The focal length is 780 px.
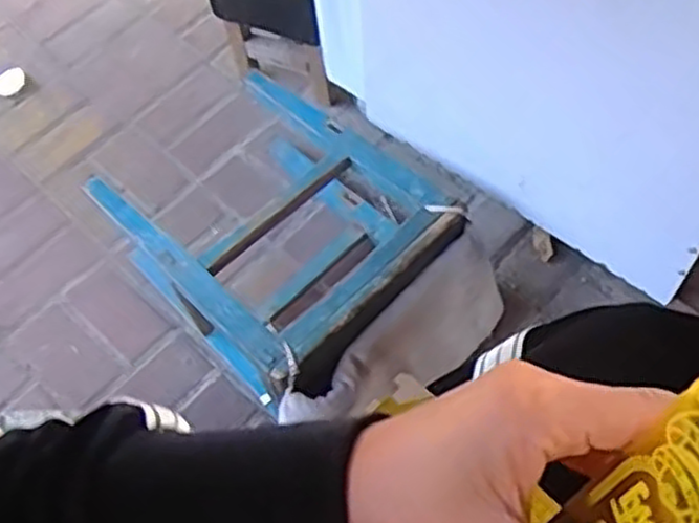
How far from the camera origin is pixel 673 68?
83.9 cm

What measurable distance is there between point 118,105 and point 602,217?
38.04 inches

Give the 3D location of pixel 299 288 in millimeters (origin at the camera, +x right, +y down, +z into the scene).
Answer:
(-79, 43, 1234)

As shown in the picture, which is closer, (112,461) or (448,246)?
(112,461)

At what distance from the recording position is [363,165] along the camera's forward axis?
111.3 centimetres

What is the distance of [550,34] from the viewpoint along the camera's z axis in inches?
34.84

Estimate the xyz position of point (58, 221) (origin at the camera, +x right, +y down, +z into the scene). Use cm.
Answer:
(-51.2, -7.0, 138.4)

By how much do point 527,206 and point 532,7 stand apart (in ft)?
0.951

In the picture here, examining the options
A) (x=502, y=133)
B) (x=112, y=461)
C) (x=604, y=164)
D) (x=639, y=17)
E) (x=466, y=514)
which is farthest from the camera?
(x=502, y=133)

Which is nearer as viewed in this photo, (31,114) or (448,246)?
(448,246)

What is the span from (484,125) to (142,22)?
2.981ft

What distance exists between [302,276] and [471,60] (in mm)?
434

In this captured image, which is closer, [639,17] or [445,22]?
[639,17]

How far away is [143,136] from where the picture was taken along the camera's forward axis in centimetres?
146.1

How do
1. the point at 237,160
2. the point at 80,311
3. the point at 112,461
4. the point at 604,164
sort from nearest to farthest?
the point at 112,461 → the point at 604,164 → the point at 80,311 → the point at 237,160

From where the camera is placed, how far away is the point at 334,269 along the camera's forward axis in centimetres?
124.5

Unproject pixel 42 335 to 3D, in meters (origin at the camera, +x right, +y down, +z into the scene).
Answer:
(-0.488, 0.118, 1.251)

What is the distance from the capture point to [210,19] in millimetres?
1577

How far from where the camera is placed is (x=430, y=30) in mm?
1009

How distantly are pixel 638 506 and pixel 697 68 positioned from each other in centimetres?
72.1

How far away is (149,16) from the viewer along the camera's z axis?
5.398 ft

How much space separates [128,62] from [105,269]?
50.5 cm

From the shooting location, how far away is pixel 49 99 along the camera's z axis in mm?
1550
